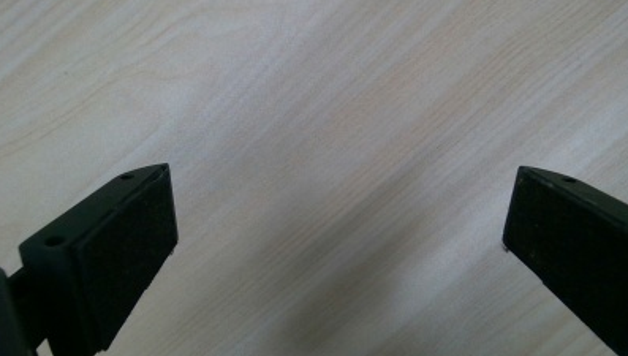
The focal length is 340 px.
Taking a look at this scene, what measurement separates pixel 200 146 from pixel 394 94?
0.082 meters

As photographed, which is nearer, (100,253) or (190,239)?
(100,253)

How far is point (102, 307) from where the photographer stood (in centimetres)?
6.4

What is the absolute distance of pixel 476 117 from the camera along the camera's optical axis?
0.446 ft

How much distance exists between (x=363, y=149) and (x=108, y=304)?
0.100m

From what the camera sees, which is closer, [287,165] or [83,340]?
[83,340]

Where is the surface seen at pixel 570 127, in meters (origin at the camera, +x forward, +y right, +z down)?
(0.134, 0.101, -0.020)

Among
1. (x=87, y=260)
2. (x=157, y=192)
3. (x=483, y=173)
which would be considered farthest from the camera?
(x=483, y=173)

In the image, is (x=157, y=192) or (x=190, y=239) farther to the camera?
(x=190, y=239)

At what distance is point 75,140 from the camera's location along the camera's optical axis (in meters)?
0.143

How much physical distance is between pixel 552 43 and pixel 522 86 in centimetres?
2.1

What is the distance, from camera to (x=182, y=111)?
0.141 meters

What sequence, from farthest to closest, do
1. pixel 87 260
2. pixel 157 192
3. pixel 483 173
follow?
pixel 483 173, pixel 157 192, pixel 87 260

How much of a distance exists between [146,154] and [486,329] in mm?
153

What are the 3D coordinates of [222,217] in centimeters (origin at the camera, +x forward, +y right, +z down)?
(13.9, -3.7, 1.6)

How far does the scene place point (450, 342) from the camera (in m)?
0.133

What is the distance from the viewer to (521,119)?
13.5cm

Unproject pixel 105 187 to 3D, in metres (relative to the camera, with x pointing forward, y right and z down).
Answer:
(0.078, -0.048, 0.002)

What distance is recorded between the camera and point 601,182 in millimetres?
133

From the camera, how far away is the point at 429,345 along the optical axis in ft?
0.436

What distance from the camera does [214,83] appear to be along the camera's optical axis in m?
0.141

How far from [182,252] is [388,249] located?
82 millimetres

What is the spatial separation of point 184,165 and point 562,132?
0.152m
